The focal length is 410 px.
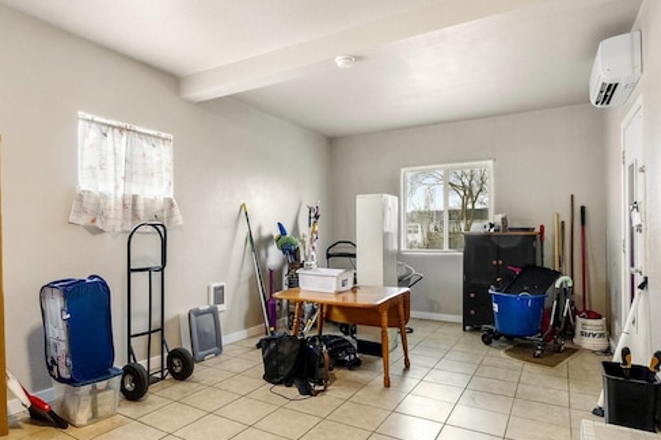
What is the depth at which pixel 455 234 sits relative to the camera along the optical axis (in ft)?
20.0

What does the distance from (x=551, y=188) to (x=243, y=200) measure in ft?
12.9

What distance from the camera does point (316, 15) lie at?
10.0 feet

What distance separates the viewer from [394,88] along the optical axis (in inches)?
181

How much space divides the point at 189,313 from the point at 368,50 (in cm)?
293

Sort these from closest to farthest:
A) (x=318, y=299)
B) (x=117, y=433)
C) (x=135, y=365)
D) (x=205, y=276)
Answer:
(x=117, y=433), (x=135, y=365), (x=318, y=299), (x=205, y=276)

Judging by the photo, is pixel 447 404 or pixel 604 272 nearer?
pixel 447 404

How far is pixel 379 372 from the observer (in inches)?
146

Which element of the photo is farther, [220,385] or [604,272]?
[604,272]

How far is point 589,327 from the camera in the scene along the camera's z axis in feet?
15.2

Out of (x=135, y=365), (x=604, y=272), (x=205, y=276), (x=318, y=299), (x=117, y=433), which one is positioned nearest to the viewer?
(x=117, y=433)

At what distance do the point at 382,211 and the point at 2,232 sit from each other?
11.9 feet

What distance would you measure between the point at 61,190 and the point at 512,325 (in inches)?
175

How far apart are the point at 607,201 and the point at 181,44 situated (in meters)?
4.92

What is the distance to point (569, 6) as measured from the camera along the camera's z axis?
2.68 meters

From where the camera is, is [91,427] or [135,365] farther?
[135,365]

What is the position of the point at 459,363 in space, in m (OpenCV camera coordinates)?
(1.26, 1.42, 4.04)

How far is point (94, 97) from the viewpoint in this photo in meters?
3.32

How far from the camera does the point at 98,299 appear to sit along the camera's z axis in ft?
9.00

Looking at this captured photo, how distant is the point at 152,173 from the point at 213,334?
1763 mm

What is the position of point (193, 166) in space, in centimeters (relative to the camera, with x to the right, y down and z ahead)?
(-146, -56, 424)

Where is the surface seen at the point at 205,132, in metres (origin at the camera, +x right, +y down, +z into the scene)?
(-1.38, -0.95, 4.43)

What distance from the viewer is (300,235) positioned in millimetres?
5898
